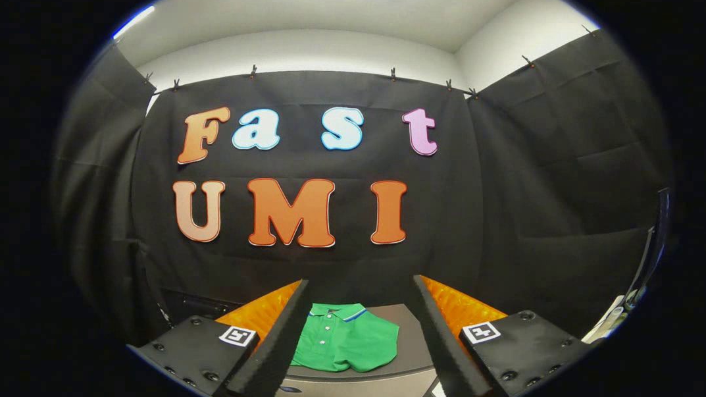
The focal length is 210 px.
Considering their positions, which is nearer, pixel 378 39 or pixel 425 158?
pixel 425 158

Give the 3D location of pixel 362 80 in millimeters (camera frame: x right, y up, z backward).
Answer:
(47, 810, -1088)

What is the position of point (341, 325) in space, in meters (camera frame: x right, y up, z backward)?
(-0.032, -0.348, -0.417)

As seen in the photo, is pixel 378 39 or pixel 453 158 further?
pixel 378 39

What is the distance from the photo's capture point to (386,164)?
3.360 feet

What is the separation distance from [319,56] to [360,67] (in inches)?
13.81

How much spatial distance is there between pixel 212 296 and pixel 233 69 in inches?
68.78

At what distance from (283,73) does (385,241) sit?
1.249 metres

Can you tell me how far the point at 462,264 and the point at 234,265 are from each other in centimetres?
117.9

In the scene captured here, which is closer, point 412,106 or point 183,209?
point 183,209

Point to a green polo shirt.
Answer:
(345, 344)

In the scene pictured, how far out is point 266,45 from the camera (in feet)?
3.945

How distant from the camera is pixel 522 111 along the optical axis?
72.0 cm

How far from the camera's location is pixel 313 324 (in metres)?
0.413

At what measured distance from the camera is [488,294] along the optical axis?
869 millimetres

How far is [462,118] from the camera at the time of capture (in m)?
1.131

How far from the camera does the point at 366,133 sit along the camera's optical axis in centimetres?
103.4

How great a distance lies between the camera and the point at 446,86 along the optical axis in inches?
46.01
